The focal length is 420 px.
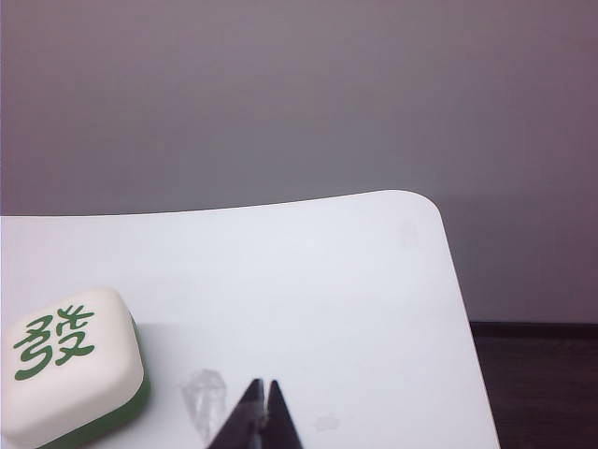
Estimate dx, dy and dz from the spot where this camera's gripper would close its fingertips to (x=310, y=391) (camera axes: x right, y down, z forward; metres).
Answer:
(0.013, 0.083, 0.210)

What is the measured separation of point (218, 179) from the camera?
0.87 meters

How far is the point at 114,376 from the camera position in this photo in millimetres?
272

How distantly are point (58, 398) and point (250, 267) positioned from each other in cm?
19.3

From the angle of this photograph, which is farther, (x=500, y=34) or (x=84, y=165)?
(x=84, y=165)

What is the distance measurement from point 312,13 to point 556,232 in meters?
0.65

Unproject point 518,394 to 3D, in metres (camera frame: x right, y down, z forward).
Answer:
(0.584, 0.467, 1.167)

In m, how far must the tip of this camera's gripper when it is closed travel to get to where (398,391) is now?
0.23

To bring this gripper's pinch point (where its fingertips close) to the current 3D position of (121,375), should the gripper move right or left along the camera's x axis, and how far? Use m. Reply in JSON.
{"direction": "left", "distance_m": 0.109}

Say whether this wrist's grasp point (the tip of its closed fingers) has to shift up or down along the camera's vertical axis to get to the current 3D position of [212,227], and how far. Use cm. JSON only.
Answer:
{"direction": "up", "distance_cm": 3.2}

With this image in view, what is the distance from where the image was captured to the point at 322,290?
0.38m

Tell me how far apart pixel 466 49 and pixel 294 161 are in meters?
0.35

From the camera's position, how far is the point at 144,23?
0.68m

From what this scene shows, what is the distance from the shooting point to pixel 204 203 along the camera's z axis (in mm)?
911

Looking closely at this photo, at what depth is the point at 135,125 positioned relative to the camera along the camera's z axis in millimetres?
808

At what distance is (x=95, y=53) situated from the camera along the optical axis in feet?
2.38

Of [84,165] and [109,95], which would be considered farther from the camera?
[84,165]

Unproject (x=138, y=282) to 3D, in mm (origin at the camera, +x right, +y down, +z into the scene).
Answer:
(-160, 58, 413)

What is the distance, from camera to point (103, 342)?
0.29m

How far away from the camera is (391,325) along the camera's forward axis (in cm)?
34.3

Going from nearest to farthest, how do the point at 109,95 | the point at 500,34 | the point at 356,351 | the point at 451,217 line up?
1. the point at 356,351
2. the point at 500,34
3. the point at 109,95
4. the point at 451,217

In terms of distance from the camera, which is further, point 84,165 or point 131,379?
point 84,165

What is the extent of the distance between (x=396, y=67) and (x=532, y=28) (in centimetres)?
20.0

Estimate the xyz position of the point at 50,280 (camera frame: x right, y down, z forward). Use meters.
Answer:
(-0.255, 0.057, 0.430)

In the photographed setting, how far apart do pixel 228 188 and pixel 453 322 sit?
0.62 m

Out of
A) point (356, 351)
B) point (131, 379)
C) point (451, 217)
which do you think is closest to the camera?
point (131, 379)

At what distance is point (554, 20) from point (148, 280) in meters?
0.66
